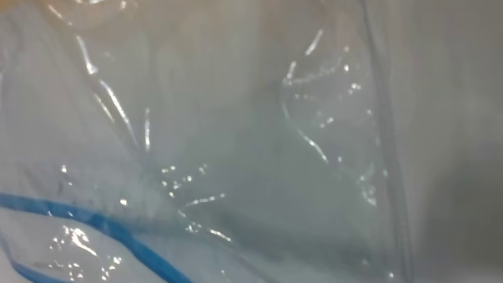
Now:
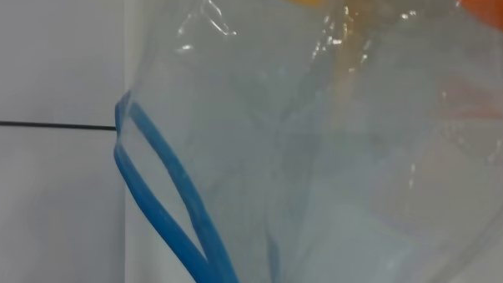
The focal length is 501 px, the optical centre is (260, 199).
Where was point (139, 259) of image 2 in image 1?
out of view
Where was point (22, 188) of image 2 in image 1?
out of view
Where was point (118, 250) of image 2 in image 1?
out of view
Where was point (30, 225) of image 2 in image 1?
out of view
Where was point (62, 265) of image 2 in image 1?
out of view
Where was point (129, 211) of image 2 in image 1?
out of view
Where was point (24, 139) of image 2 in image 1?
out of view
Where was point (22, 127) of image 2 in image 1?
out of view
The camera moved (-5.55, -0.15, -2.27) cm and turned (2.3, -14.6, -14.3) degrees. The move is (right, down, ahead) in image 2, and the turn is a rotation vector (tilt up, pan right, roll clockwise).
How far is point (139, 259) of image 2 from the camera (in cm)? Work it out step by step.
Match in image 1: out of view, so can't triangulate
Depth by eye ≈ 69.9 cm
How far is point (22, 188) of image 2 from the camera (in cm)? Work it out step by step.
Match in image 1: out of view, so can't triangulate
Depth by eye ≈ 72.4 cm
